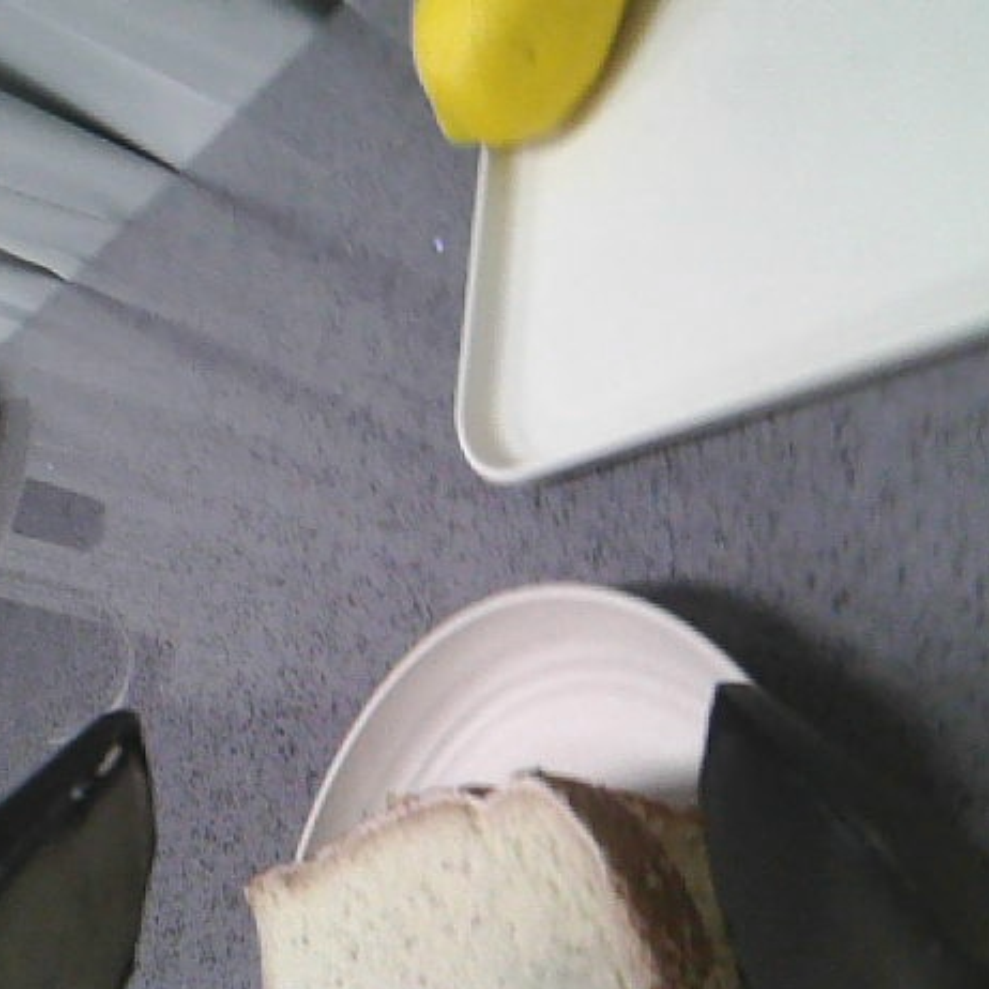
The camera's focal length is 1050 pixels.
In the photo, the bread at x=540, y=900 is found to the right of the gripper.
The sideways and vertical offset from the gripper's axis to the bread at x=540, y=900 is 0.020 m to the right and 0.068 m down.
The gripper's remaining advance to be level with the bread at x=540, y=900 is 0.057 m.
